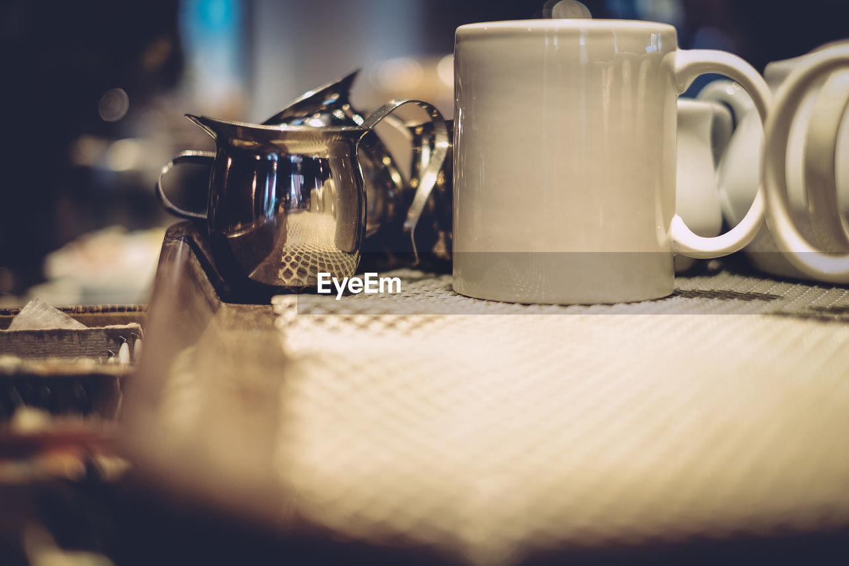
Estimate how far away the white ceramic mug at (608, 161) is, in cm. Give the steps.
Edge pixels: (453, 196), (763, 198)
Actual span: about 15.7 cm
Span in pixels = sqrt((763 - 453)^2 + (198 - 196)^2) = 310 px
Focal length: about 690 px
Distance = focal length * actual span / span in pixels = 690 * 15.7 / 310 = 34.9 cm
